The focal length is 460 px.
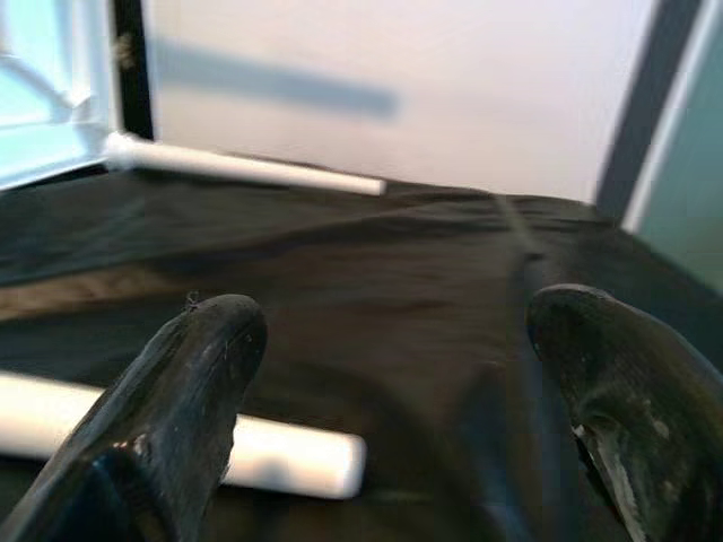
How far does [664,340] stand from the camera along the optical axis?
6.7 centimetres

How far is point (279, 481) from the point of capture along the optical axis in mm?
166

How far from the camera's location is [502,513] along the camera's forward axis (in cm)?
17.3

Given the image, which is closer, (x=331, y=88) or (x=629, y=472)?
(x=629, y=472)

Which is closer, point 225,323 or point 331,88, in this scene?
point 225,323

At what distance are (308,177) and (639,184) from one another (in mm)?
589

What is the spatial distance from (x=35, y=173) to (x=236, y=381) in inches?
20.48

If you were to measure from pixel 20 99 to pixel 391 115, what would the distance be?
525 mm

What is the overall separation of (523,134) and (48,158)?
2.276 ft

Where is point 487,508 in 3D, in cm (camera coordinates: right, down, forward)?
(4.8, 9.4, 17.3)

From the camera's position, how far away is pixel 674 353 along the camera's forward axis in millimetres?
65

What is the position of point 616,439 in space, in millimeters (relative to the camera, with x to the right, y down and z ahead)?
(39, 28, 71)

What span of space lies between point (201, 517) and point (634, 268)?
530 mm

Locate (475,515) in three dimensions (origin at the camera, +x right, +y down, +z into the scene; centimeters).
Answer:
(4.2, 9.5, 17.0)

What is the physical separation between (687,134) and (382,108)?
53.0 cm

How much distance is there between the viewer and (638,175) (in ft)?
2.64

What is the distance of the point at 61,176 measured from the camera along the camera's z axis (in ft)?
1.69

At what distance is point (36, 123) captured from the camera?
18.69 inches

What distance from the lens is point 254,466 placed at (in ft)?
0.54

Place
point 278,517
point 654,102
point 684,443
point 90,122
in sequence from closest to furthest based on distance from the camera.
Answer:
point 684,443, point 278,517, point 90,122, point 654,102

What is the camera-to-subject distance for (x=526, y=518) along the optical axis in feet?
0.56

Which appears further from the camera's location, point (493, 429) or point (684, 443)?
point (493, 429)

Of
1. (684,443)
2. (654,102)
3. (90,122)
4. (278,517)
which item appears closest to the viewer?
(684,443)
